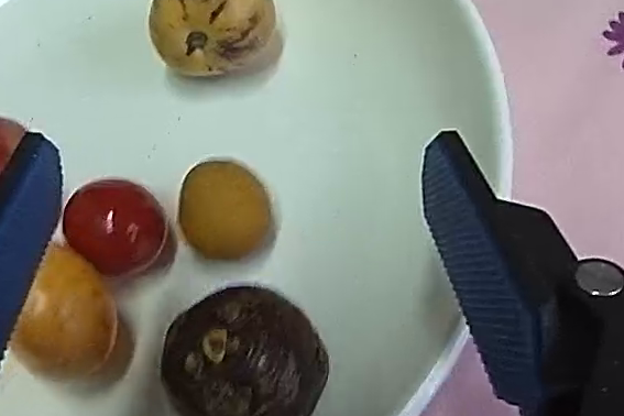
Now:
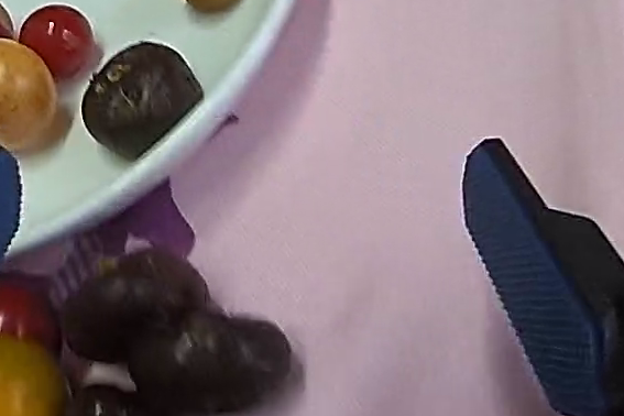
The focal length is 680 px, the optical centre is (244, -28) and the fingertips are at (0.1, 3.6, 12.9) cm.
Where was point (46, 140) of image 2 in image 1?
[101, 382]
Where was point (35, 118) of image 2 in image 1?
[90, 364]
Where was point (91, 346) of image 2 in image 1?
out of view
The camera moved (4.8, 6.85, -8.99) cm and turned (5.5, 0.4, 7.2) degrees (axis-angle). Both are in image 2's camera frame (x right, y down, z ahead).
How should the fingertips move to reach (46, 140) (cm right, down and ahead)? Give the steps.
Match in image 1: (101, 382)
Lens distortion: too large to triangulate
Depth by eye ~ 24.9 cm
Right of the camera ~ -7.6 cm
Down from the camera ~ 6.5 cm
From the fingertips = (right, down, depth) - fingertips = (-7.6, 6.5, 24.9) - (0.1, 3.6, 12.9) = (-7.7, 2.9, 12.0) cm
Between the fingers? no
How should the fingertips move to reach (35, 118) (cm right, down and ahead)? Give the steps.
Match in image 1: (90, 364)
Lens distortion: too large to triangulate
Depth by eye ~ 23.4 cm
Right of the camera ~ -7.5 cm
Down from the camera ~ 5.3 cm
From the fingertips = (right, down, depth) - fingertips = (-7.5, 5.3, 23.4) - (0.1, 3.6, 12.9) = (-7.6, 1.7, 10.5) cm
Between the fingers? no
